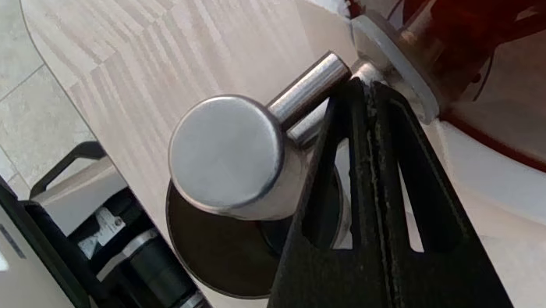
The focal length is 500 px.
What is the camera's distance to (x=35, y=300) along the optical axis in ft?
1.384

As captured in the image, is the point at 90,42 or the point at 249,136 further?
the point at 90,42

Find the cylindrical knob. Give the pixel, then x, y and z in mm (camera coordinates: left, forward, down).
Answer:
(225,157), at (9, 105, 1)

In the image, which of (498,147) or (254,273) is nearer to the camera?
(498,147)

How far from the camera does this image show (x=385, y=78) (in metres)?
0.130

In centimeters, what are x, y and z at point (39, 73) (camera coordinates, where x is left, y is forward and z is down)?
(57.5, 129.0, -20.0)

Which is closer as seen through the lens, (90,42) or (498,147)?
(498,147)

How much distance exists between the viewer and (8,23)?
52.35 inches

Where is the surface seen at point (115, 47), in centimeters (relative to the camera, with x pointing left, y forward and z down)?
(12.8, 41.9, -8.7)

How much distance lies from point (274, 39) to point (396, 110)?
11.35 inches

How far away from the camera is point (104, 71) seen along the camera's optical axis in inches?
16.46

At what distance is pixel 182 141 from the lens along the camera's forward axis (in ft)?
0.353

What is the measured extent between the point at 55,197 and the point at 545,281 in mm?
872

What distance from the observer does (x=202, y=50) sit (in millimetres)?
401

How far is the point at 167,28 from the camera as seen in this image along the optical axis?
411 millimetres

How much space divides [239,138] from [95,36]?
362 millimetres

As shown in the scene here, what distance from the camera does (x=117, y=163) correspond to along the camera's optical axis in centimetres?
40.4

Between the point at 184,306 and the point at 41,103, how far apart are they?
2.134 ft
